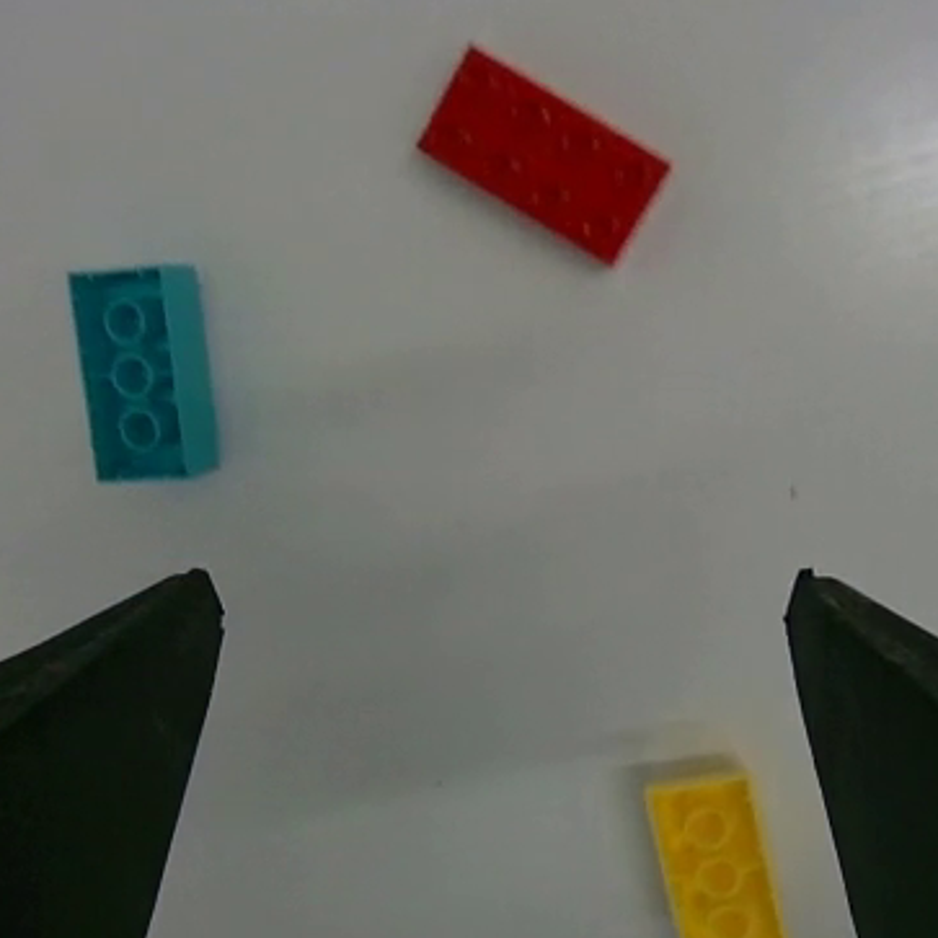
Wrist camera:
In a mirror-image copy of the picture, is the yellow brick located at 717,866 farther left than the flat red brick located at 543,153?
yes

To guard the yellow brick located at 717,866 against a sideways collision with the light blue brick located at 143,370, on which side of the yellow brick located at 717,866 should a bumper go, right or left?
left

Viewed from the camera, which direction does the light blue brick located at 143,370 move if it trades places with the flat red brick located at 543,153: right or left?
right

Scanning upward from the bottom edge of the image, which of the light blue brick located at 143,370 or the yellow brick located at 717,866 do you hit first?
the yellow brick

